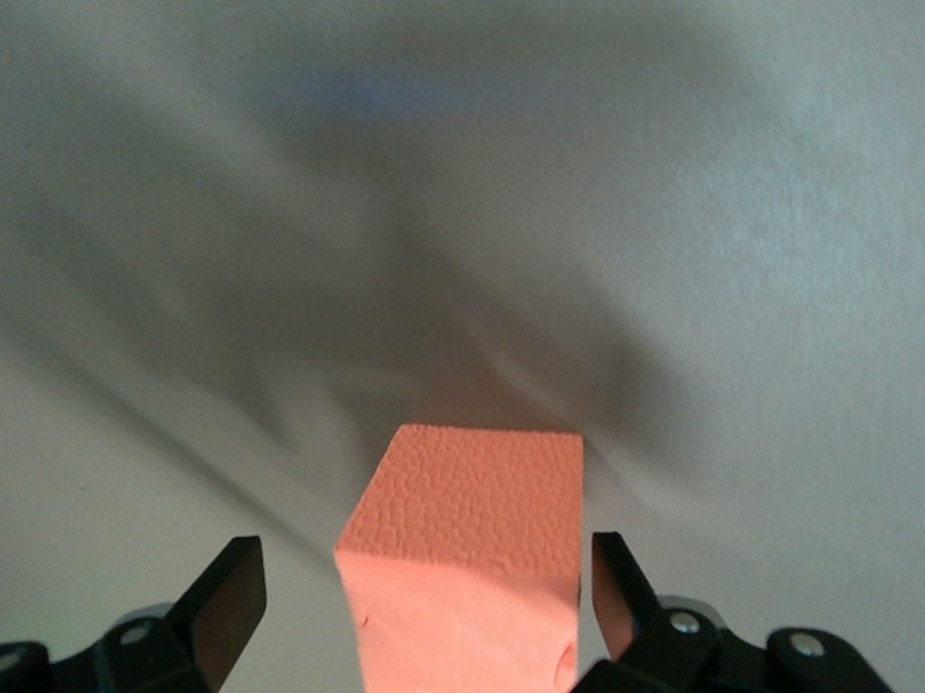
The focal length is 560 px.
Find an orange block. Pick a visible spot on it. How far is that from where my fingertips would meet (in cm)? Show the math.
Where the fingertips would meet: pixel (429, 552), depth ≈ 16.4 cm
Orange block: pixel (457, 555), depth ≈ 13.2 cm
Forward = object depth - fingertip depth = 13.2 - 16.4 = -3.2 cm
Right of the fingertips ≈ 0.9 cm
Down from the fingertips ≈ -1.1 cm
Distance = √(forward² + right² + down²) = √((-3.2)² + 0.9² + (-1.1)²) = 3.5 cm
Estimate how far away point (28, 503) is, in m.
0.244
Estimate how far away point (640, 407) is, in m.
0.166
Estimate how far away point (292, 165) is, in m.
0.160
